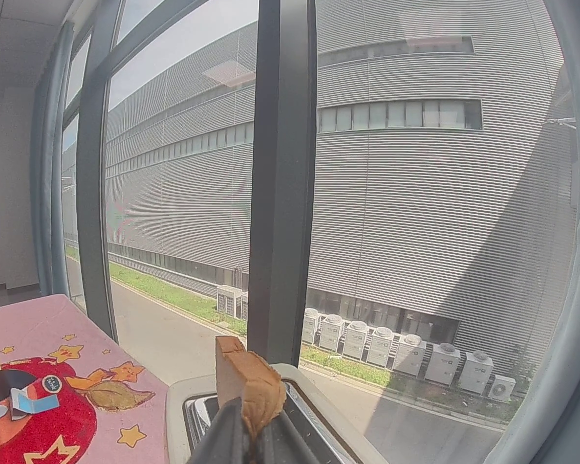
Compare the depth of the surface at (53, 438) and the surface at (29, 284); which is closer to the camera?
A. the surface at (29, 284)
B. the surface at (53, 438)
Answer: B
Which is farther from the spot the photo was taken from, the surface at (22, 245) or the surface at (179, 176)?
A. the surface at (22, 245)
B. the surface at (179, 176)
Answer: A
how far between the surface at (162, 192) and the surface at (22, 245)
A. 223.5 inches
B. 118.7 inches
Answer: B
Tell me how far into the scene the surface at (39, 175) sits, measured from the camera.
A. 57.5 inches
B. 17.5 inches
C. 31.8 inches
Answer: A
Please tell me the depth of the surface at (50, 428) as seen from the camera.
A. 5.0 inches
B. 7.6 inches
Answer: B
Give me the range from the camera to the surface at (162, 192).
A. 58.3 inches
B. 40.6 inches
Answer: B
